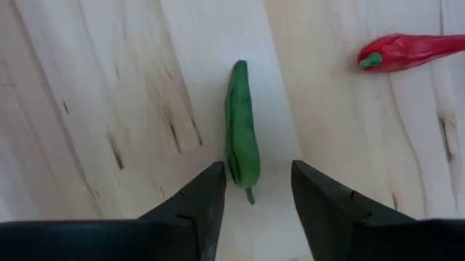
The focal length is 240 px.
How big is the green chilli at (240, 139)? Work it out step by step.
Real span ≈ 6.2 cm
Edges: (231, 70), (249, 202)
Span in the image = √((249 - 231)² + (202 - 70)²) = 133 px
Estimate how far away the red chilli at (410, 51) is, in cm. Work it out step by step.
Real span ≈ 1.5 cm
Edges: (410, 35), (410, 67)
Span in the image = 67 - 35 = 32 px
Depth = focal length · real span / span in the image = 240 · 1.5 / 32 = 11.2 cm
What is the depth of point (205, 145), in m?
0.11
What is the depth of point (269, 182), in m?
0.11
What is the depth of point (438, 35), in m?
0.12
